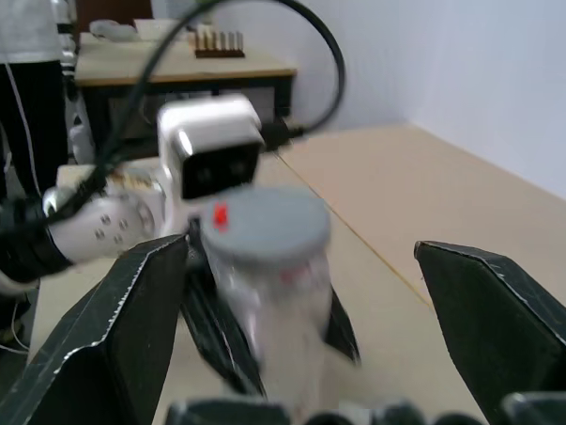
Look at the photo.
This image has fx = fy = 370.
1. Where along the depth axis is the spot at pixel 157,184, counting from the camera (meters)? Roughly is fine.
0.25
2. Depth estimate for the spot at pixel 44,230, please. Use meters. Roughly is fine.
0.24
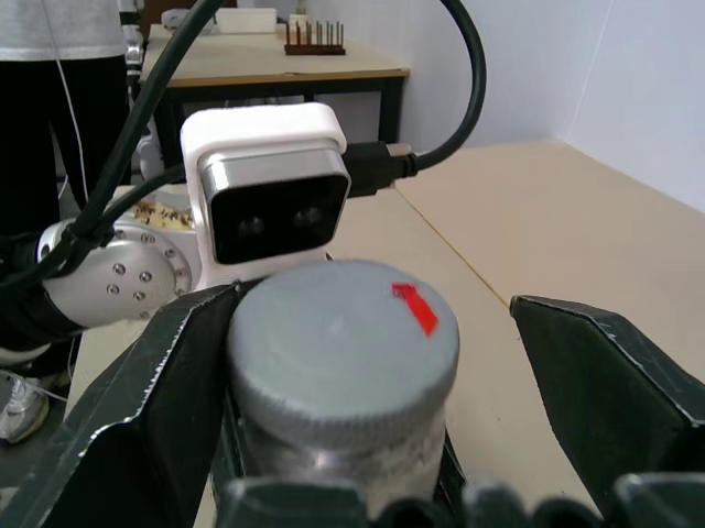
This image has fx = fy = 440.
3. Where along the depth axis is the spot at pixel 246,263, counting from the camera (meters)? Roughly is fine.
0.14
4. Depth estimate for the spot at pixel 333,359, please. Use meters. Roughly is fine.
0.08
